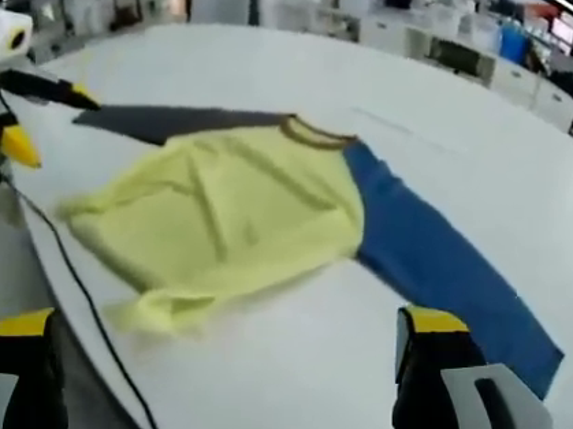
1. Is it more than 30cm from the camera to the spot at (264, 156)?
yes
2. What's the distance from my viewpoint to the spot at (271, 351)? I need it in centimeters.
22.3cm
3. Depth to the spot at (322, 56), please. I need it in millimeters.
817mm
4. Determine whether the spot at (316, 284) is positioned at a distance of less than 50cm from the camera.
yes
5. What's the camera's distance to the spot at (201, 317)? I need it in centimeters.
22.9cm
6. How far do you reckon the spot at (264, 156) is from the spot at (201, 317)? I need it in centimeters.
24.0cm
